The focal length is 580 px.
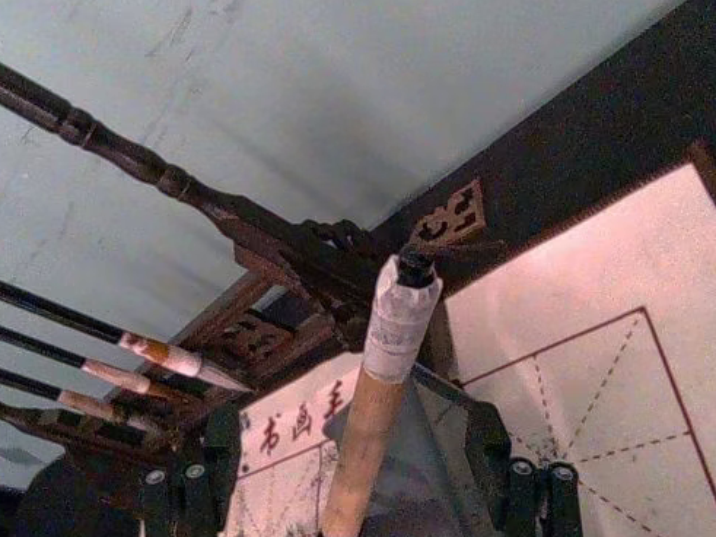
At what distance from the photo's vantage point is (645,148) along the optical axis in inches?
10.26

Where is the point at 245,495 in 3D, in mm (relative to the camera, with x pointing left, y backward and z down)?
(76, -391, 153)

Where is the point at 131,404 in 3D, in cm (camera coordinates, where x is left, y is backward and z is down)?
(14.3, -36.0, 8.6)

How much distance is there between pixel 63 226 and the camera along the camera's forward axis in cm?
41.7

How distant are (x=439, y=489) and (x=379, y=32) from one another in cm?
22.3

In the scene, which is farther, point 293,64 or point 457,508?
point 293,64

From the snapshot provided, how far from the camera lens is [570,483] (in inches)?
5.44

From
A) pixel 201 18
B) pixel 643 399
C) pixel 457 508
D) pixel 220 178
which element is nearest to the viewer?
pixel 457 508

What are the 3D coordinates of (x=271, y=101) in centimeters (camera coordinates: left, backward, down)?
(5.1, -33.1, -9.8)

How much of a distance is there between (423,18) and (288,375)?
249 millimetres

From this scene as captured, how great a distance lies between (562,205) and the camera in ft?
0.930

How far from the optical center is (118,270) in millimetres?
461

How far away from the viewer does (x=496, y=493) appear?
144 millimetres

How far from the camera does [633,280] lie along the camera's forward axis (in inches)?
9.35

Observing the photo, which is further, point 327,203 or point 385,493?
point 327,203

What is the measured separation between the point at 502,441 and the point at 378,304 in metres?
0.050

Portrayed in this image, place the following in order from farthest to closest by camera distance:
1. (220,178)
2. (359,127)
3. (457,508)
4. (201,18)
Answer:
1. (220,178)
2. (359,127)
3. (201,18)
4. (457,508)

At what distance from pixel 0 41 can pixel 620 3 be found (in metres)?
0.326

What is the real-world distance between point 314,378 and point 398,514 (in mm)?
183

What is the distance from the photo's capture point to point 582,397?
234 millimetres

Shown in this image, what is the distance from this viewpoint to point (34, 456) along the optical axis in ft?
2.629

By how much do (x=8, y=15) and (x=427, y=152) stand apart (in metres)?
0.248

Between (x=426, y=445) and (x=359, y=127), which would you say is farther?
(x=359, y=127)
